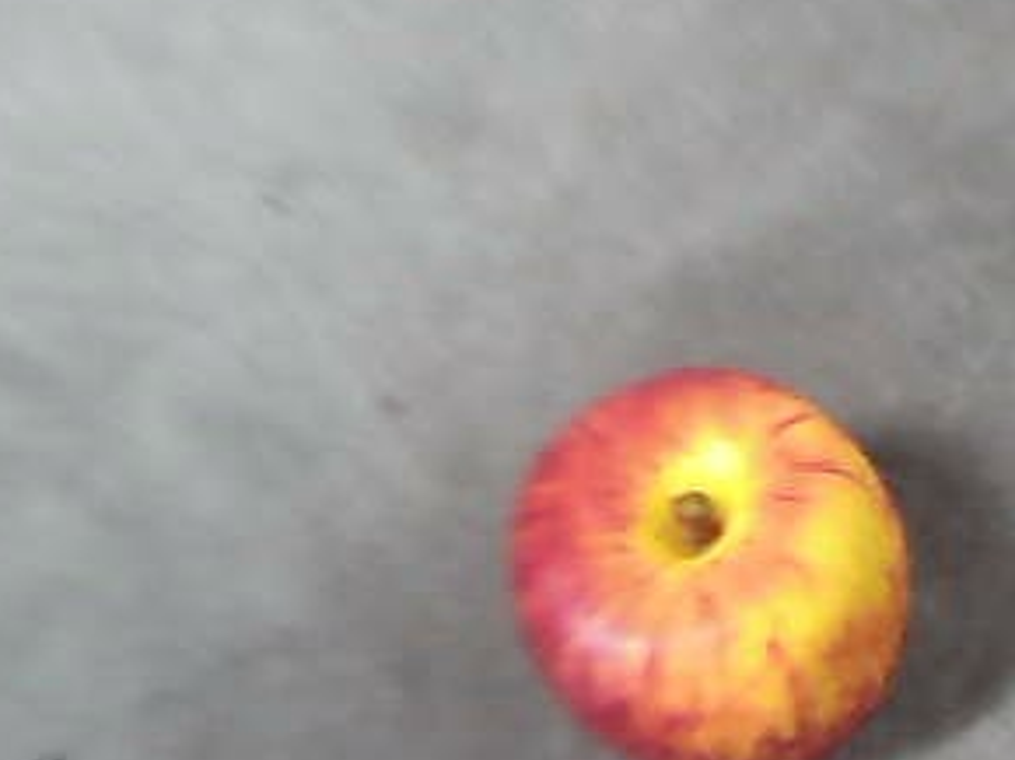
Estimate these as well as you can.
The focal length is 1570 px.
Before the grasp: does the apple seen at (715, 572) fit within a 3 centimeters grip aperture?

no

